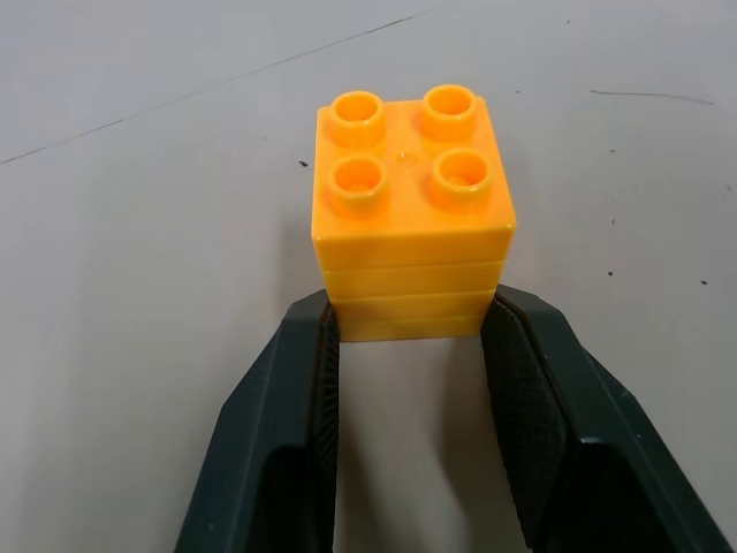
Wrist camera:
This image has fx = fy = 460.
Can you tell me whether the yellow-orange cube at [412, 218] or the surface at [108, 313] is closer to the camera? The yellow-orange cube at [412, 218], I think.
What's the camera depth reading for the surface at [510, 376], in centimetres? That's 8.2 centimetres.
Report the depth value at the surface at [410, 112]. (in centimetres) Maybe 8.7 centimetres.
